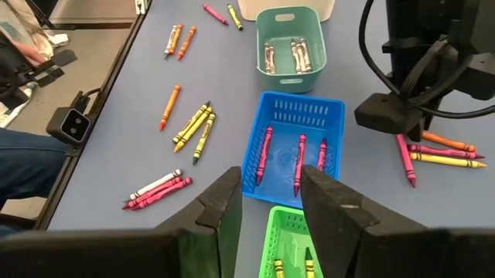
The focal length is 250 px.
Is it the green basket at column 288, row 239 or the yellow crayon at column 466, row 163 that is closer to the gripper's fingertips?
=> The green basket
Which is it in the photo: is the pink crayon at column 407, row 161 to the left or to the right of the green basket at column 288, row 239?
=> Right
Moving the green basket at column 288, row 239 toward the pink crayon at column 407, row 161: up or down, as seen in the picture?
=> Up
